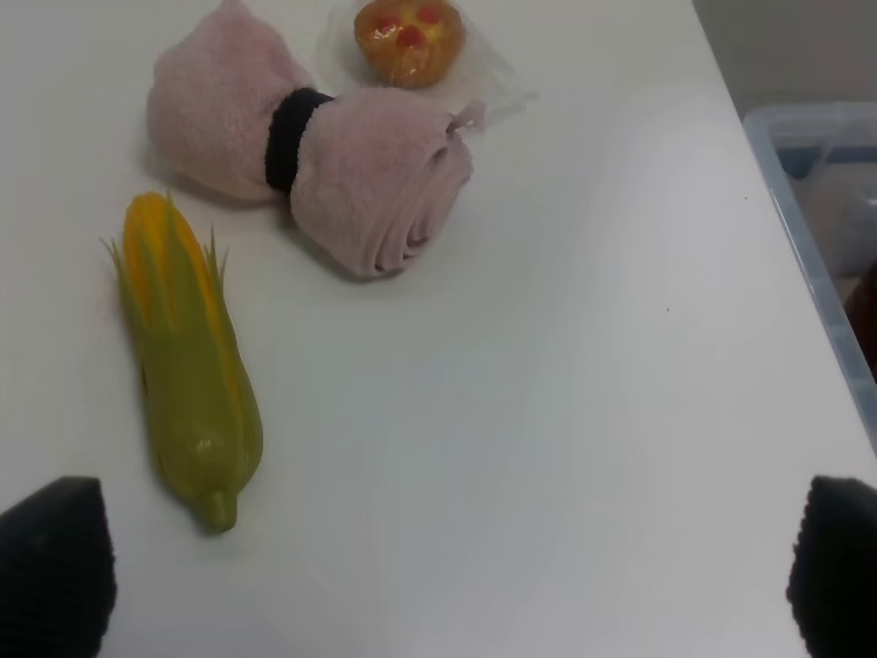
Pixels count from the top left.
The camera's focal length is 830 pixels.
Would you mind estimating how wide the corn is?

4.6 cm

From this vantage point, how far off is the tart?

53.4 cm

